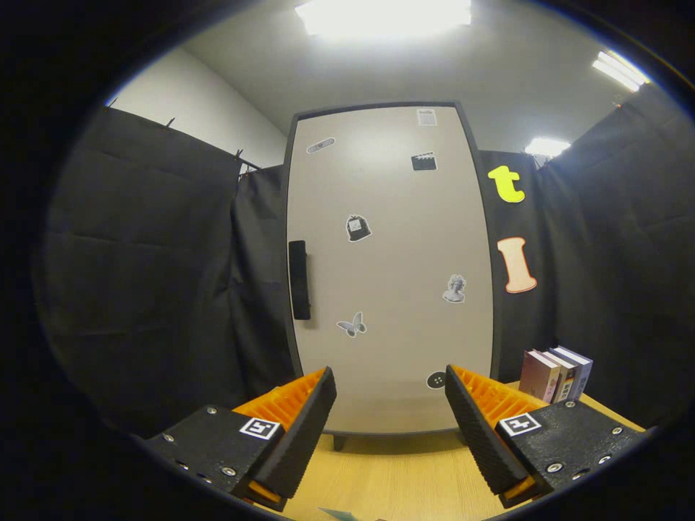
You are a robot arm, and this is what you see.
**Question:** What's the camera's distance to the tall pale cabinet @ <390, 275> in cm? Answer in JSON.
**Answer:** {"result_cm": 35.1}

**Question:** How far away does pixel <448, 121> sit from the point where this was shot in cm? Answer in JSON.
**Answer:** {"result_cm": 34.7}

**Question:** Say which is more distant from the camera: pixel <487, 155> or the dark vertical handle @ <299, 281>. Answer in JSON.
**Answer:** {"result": "pixel <487, 155>"}

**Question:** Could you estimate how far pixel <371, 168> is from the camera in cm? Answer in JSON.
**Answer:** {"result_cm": 37.0}

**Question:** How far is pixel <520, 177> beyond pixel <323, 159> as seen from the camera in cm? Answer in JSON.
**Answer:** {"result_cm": 53.5}

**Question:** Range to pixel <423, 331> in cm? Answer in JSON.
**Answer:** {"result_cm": 33.3}

